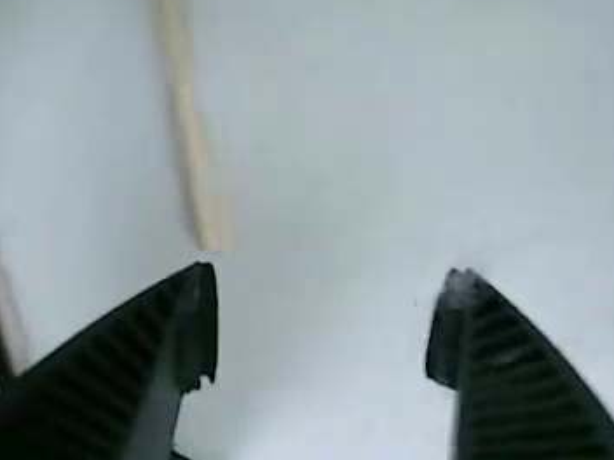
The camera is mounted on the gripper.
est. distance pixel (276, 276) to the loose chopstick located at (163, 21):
2.6in
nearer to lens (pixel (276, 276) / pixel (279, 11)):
Pixel (279, 11)
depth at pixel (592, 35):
6.9in
